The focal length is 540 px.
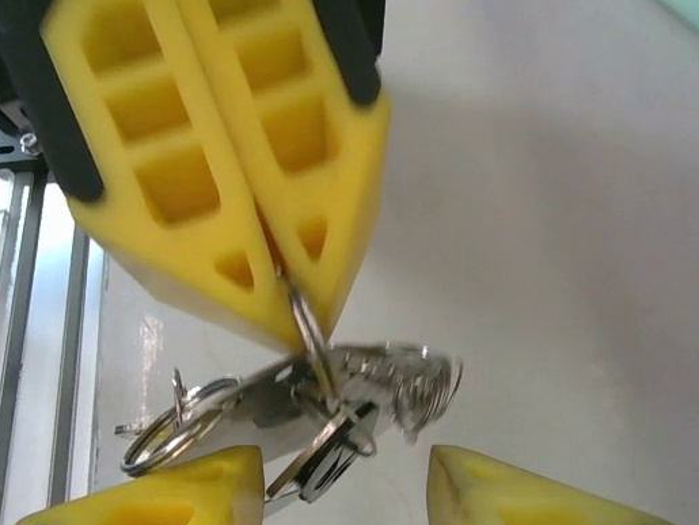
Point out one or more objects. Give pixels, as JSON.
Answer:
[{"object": "thin silvery wire keyring", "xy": [316, 356]}]

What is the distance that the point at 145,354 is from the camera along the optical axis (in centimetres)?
27.0

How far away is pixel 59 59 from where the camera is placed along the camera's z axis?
7.6cm

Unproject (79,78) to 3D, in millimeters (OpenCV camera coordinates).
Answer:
(-39, -26, 76)

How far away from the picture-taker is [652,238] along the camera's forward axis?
30.3 cm

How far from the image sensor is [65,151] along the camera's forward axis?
7.5 cm

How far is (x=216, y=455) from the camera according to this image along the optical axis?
0.274 ft

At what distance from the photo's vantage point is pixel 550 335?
27.6cm

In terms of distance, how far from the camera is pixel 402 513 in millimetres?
236

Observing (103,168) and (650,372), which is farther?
(650,372)

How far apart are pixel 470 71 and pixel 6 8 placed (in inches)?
12.84

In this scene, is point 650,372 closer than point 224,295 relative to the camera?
No

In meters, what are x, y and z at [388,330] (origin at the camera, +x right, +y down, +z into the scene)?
(0.020, 0.035, 0.277)

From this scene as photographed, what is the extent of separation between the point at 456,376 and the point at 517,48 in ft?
0.780

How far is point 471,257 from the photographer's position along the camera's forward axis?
297 mm

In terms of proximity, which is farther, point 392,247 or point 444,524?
point 392,247

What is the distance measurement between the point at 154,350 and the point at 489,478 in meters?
0.228

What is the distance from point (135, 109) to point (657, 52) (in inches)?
15.64
